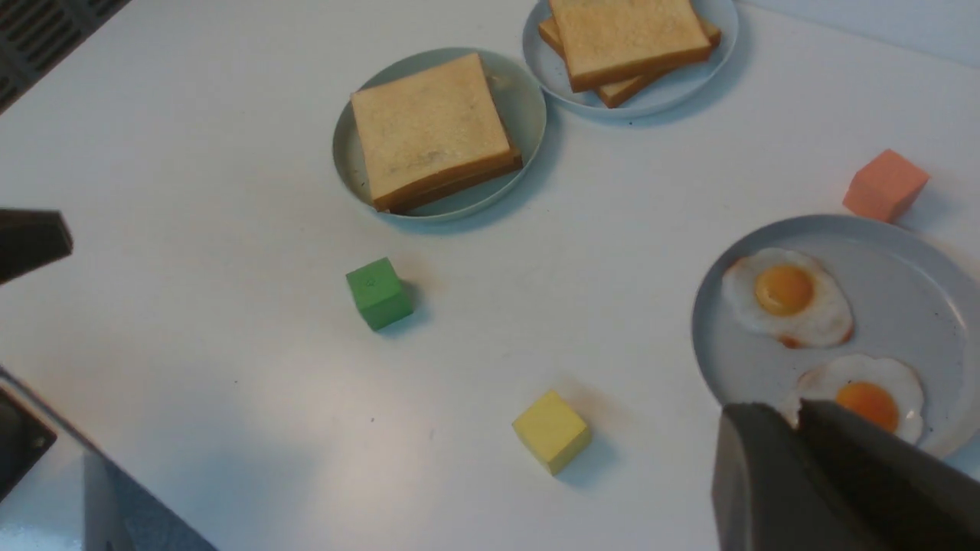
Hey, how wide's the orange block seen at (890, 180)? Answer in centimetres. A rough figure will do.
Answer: roughly 4 centimetres
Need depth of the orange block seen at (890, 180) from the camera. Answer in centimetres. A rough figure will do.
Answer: roughly 48 centimetres
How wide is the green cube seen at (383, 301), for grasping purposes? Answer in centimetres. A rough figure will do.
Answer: roughly 4 centimetres
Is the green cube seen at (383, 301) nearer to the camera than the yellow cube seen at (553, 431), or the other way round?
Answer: the yellow cube
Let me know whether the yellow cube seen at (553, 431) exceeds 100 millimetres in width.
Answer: no
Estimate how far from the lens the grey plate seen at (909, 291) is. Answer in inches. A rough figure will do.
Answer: roughly 19 inches
